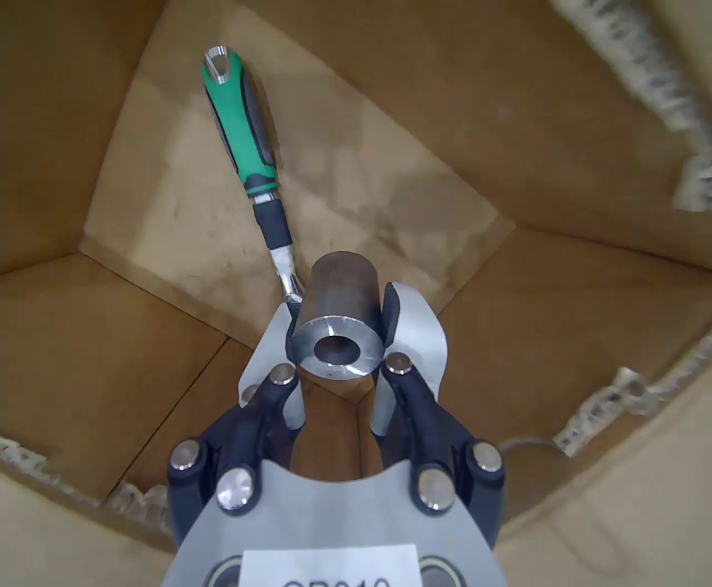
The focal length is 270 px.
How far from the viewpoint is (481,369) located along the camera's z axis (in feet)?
0.548

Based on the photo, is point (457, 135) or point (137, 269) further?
point (137, 269)

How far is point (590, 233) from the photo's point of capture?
0.138 metres

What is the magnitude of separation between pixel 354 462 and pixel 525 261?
20.5 centimetres

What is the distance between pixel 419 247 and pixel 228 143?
6.11 inches

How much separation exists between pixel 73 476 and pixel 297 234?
0.599ft

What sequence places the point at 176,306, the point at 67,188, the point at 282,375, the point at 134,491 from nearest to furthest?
1. the point at 282,375
2. the point at 134,491
3. the point at 67,188
4. the point at 176,306

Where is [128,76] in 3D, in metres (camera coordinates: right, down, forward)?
(-0.142, -0.139, 0.164)

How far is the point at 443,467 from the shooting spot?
6.2 cm

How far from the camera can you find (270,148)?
18.1cm

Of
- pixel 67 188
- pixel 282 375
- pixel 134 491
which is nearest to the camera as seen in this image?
pixel 282 375

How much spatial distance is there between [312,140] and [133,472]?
0.724 ft

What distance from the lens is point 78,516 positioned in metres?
0.104

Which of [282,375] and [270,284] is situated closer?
[282,375]

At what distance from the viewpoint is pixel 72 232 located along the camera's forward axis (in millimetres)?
197

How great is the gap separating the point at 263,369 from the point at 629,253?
17.6 centimetres

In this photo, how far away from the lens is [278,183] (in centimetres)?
19.8

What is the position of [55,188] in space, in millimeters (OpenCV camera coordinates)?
(-187, -64, 162)

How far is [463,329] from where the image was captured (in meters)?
0.203

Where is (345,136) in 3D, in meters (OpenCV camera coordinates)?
(0.000, -0.106, 0.187)

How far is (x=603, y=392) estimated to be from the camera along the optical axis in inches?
3.94

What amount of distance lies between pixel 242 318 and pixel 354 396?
13.2 centimetres

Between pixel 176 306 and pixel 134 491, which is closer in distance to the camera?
pixel 134 491
